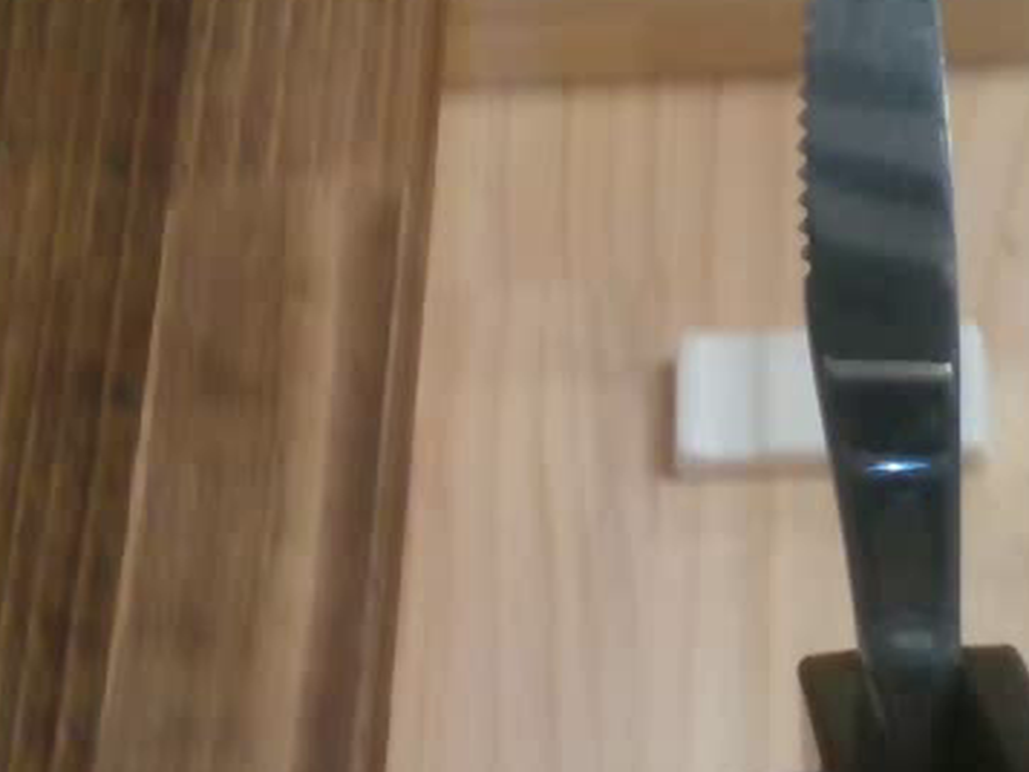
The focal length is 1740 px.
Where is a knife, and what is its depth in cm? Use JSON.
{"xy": [874, 119], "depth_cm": 16.4}
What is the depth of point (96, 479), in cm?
33.1
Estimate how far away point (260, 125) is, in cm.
35.0
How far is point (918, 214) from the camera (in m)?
0.165
